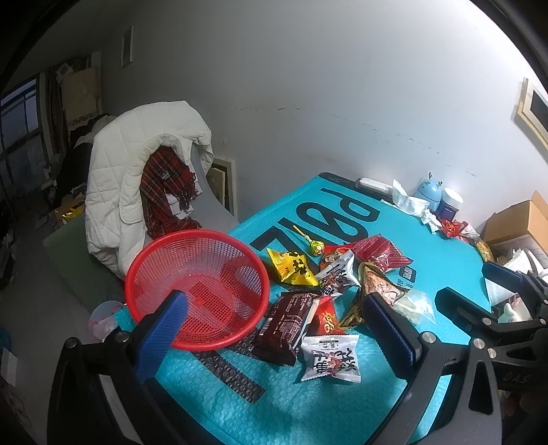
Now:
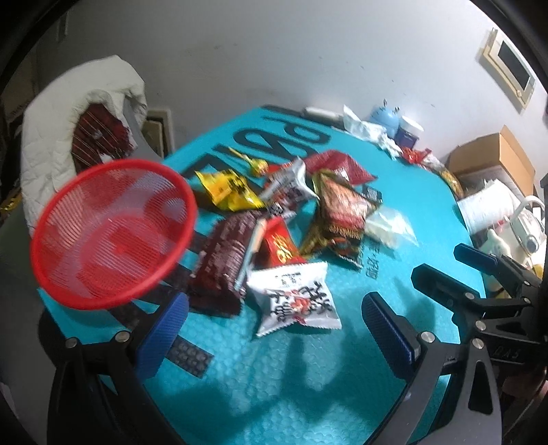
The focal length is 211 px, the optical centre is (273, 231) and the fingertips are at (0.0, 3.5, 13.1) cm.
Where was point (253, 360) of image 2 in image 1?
[293, 396]
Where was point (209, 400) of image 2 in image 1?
[255, 419]
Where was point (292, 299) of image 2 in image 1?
[329, 359]
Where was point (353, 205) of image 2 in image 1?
[385, 293]
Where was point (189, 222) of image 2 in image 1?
[264, 296]
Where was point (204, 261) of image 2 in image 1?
[271, 324]
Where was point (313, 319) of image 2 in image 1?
[342, 374]
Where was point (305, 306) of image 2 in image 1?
[337, 364]
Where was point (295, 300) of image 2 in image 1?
[331, 359]
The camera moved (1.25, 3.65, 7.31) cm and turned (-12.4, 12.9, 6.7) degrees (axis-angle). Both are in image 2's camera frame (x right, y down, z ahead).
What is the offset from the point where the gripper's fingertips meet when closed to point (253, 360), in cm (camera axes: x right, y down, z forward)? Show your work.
Match in image 1: (293, 396)
Lens distortion: too large to triangulate
Depth ≈ 14.8 cm
Right of the camera ≈ -1.6 cm
Down from the camera ≈ 10.5 cm
Offset = (right, down, depth) - fingertips = (-1.6, 10.5, 14.8) - (0.0, 3.5, 13.1) = (-1.6, 7.0, 1.7) cm
Would closing now pinch that exact spot? no
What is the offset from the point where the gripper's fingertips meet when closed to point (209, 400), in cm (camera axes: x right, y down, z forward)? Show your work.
Match in image 1: (255, 419)
Lens distortion: too large to triangulate
Depth ≈ 11.8 cm
Right of the camera ≈ -5.0 cm
Down from the camera ≈ 13.0 cm
Offset = (right, down, depth) - fingertips = (-5.0, 13.0, 11.8) - (0.0, 3.5, 13.1) = (-5.0, 9.5, -1.3) cm
Would closing now pinch that exact spot? no
